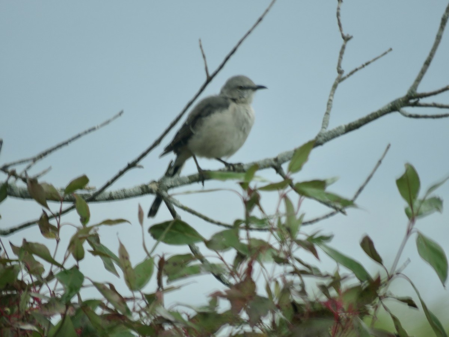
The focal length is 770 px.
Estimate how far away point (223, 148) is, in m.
1.36
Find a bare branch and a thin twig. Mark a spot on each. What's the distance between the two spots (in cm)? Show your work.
Bare branch: pixel (355, 195), depth ≈ 94.5 cm
Thin twig: pixel (211, 219), depth ≈ 98.0 cm
Difference across the image ≈ 17.9 cm
Depth difference = 98.0 - 94.5 = 3.5 cm
Total distance = √(difference across the image² + depth difference²) = √(17.9² + 3.5²) = 18.2 cm
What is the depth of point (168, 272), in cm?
68.6
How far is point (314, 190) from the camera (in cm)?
68.8
